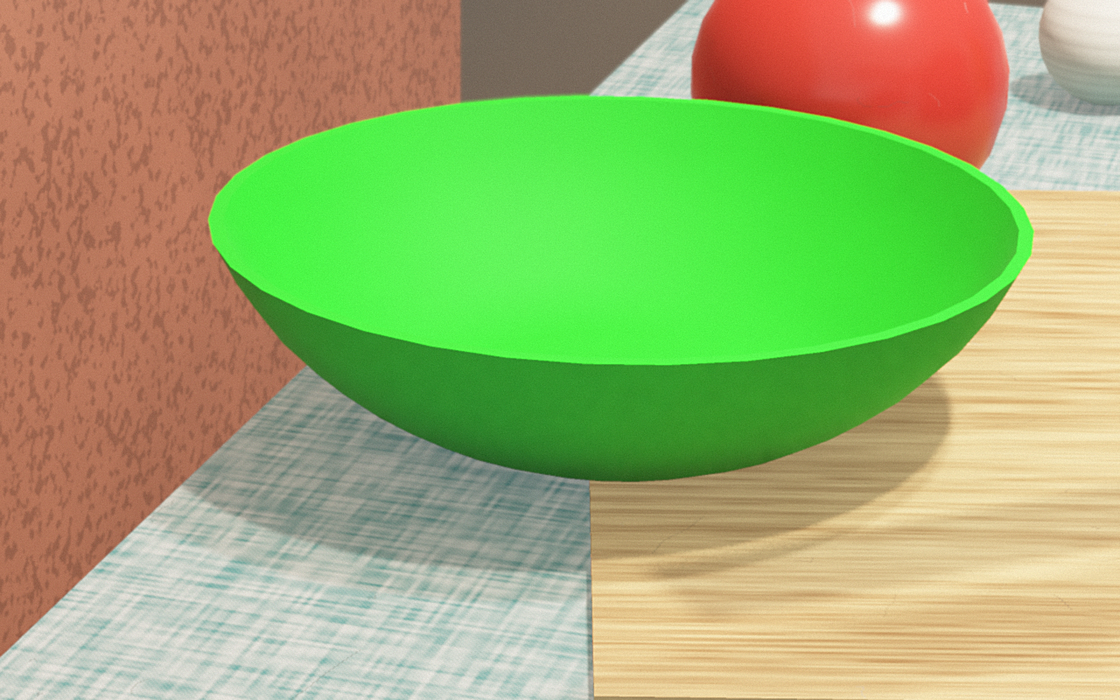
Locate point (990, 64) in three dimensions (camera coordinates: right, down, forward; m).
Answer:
(0.102, -0.068, 0.713)

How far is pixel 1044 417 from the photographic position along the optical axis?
63.1 centimetres

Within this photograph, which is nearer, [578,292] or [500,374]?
[500,374]

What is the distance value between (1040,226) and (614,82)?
0.544 ft

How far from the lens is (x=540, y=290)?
2.212 ft

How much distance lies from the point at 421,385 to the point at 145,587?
2.48 inches

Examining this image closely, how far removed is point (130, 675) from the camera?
523 millimetres

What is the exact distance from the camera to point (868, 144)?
2.200 feet

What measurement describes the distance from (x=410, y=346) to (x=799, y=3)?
0.193m

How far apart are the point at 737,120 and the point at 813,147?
0.065ft

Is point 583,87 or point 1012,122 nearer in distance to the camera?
point 1012,122

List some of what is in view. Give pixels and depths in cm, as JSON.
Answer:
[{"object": "bowl", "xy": [620, 276], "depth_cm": 67.9}]

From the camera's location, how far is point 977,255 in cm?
62.8

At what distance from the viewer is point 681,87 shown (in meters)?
0.863

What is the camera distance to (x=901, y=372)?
568mm

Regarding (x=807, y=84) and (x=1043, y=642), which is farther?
(x=807, y=84)

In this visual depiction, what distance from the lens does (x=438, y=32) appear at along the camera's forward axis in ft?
3.290

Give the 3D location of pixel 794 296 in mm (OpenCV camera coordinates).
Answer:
(52, -12, 665)
